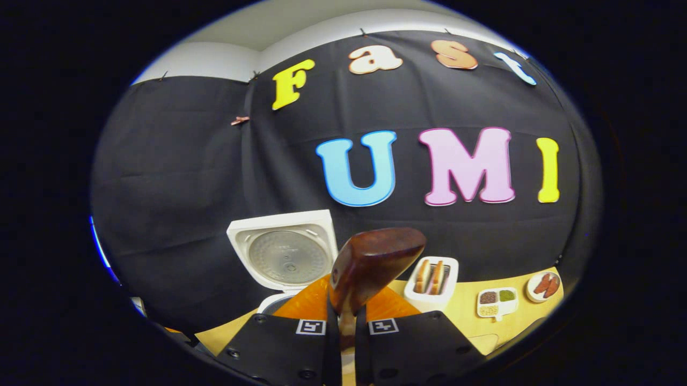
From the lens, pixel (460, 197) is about 0.506 metres away.
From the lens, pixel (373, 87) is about 0.571 metres away.
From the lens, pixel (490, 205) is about 0.454 metres away.
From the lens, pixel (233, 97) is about 0.866 metres away.
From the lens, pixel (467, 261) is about 0.515 metres away.
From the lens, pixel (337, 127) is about 0.674 metres away.
